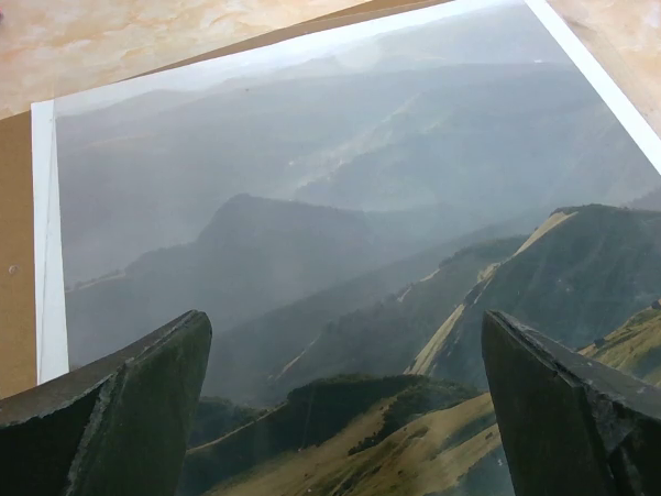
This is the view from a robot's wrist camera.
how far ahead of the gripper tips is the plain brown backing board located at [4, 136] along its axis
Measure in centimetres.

13.0

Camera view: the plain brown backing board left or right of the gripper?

left

